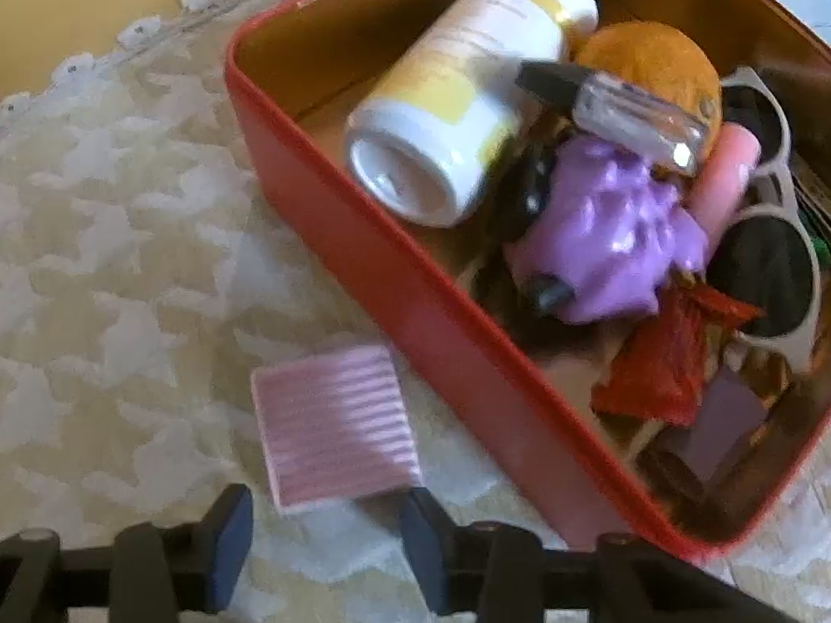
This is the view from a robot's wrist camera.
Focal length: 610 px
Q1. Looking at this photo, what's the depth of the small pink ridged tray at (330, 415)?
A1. About 17.5cm.

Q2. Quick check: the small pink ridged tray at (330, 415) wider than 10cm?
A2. no

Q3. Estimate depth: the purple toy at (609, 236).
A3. Close to 13.4cm.

